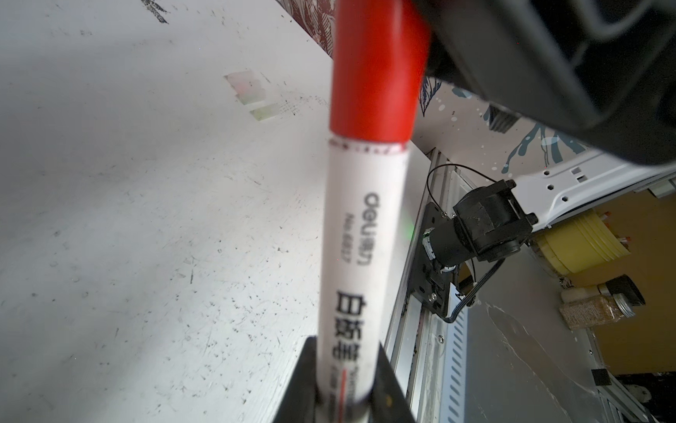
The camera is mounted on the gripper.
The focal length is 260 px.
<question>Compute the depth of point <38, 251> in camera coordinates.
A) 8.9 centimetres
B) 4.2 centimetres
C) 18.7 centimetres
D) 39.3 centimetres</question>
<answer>C)</answer>
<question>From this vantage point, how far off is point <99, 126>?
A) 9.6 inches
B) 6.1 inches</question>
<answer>A)</answer>
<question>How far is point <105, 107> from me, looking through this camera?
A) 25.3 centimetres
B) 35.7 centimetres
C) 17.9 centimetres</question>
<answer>A)</answer>
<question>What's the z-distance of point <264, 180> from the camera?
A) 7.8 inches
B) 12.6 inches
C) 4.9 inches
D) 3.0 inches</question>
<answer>B)</answer>
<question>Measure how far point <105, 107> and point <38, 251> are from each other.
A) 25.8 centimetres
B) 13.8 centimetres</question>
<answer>B)</answer>
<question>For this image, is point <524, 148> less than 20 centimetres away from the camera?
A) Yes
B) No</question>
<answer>B)</answer>
